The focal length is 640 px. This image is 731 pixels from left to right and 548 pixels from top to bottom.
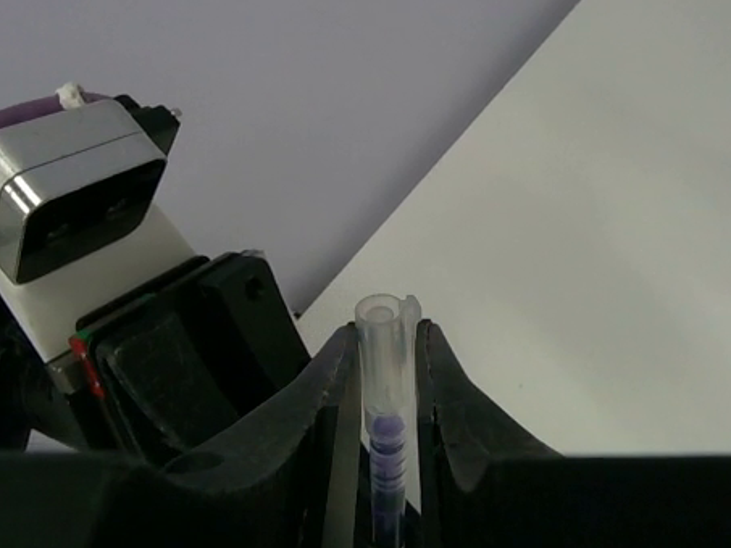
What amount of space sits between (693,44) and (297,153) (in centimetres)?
35.6

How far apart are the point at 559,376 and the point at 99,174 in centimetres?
34.4

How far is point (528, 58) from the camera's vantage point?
0.62 metres

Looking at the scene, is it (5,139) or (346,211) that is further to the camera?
(346,211)

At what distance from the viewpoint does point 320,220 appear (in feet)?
2.19

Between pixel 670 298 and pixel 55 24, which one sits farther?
pixel 55 24

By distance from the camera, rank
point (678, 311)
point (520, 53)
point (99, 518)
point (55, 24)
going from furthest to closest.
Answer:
1. point (520, 53)
2. point (55, 24)
3. point (678, 311)
4. point (99, 518)

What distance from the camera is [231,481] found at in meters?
0.07

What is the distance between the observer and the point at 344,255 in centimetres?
70.5

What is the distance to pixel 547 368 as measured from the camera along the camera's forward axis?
43.8 centimetres

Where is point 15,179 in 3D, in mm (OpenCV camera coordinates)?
(-83, -23, 157)

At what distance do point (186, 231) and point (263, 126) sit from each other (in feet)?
0.43

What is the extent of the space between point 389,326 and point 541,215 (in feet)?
1.26

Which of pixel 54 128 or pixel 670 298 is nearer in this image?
pixel 54 128

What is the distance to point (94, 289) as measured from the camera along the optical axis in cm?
19.4

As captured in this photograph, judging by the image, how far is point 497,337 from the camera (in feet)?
1.58

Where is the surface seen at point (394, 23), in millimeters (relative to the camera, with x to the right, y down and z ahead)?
(27, -226, 566)

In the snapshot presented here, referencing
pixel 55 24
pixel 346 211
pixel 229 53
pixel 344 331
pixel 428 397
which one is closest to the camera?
pixel 428 397

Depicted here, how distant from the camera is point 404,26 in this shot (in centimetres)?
57.1

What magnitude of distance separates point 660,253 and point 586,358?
0.281 feet

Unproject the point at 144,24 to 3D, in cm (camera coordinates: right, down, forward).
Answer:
(-17.4, -19.8, 51.0)

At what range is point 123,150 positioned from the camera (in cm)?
17.0

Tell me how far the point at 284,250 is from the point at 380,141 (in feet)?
0.50
